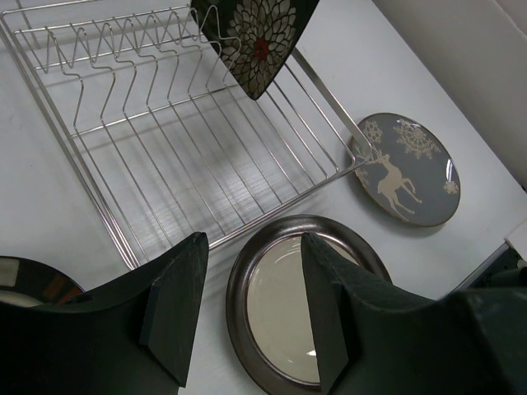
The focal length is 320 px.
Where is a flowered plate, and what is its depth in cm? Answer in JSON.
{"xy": [410, 177], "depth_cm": 54.4}
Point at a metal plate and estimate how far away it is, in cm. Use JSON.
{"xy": [273, 382], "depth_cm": 34.2}
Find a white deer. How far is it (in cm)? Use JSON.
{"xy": [394, 180], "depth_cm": 53.1}
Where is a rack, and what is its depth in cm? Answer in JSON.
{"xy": [174, 155], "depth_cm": 43.0}
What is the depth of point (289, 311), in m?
0.386
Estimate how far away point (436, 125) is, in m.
0.629
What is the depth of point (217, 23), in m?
0.452
